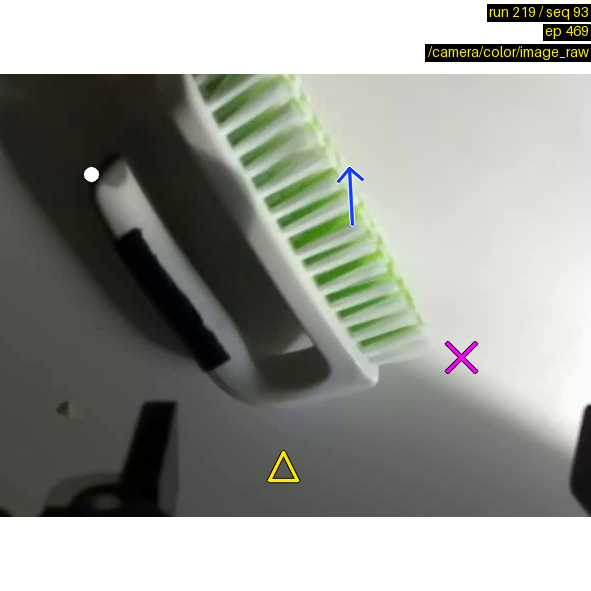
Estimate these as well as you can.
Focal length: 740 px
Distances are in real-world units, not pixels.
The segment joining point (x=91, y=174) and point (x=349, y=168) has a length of 7.7 cm.
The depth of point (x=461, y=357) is 24.4 cm.
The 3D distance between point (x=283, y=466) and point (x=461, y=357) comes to 6.8 cm.
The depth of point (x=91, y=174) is 21.9 cm.
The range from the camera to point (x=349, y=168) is 22.6 cm.
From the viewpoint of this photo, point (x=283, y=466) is 24.7 cm away.
